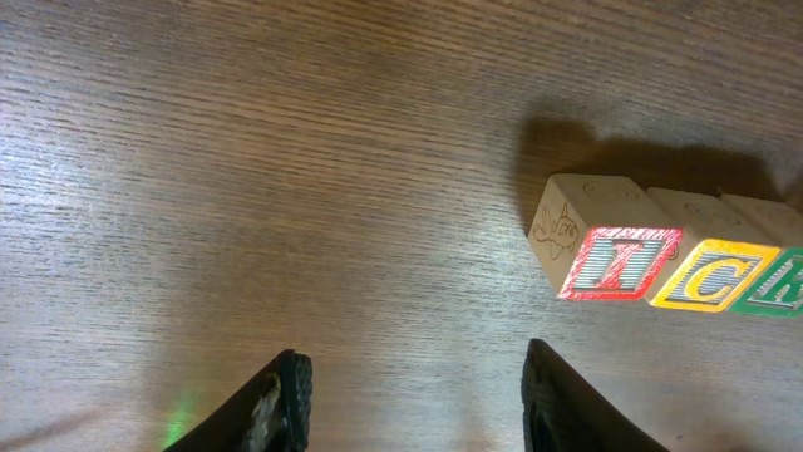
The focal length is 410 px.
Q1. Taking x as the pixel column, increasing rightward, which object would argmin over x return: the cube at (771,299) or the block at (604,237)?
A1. the block

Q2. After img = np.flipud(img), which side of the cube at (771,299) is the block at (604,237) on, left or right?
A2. left

